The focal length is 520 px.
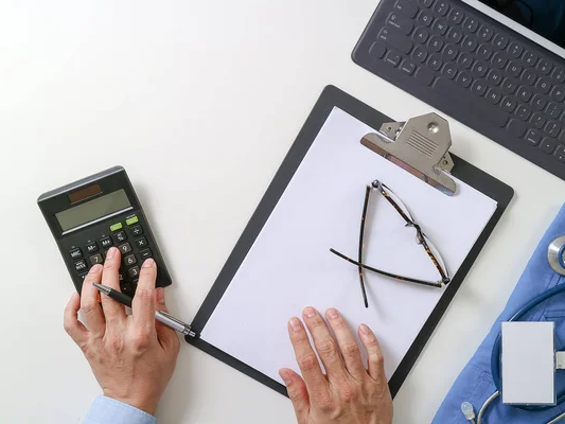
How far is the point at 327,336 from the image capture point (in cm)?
68

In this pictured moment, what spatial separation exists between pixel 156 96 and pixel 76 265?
0.80 ft

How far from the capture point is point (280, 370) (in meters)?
0.69

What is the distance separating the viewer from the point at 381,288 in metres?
0.69

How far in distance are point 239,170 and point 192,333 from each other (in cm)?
22

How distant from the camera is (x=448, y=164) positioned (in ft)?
2.26

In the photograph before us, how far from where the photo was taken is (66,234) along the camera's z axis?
0.66 meters

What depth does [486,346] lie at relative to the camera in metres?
0.71

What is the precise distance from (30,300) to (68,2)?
40 cm

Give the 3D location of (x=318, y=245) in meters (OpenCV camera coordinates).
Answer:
(0.05, 0.04, 0.68)

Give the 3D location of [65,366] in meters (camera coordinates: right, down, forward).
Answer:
(-0.29, 0.21, 0.70)

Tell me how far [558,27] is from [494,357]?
1.48ft

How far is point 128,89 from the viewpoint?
0.68m

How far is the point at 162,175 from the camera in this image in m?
0.69

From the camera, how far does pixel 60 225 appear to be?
0.66 meters

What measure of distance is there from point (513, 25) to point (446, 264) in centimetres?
34

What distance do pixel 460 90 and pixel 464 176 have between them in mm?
115

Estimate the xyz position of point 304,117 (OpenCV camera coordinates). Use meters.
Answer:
(0.03, -0.13, 0.70)
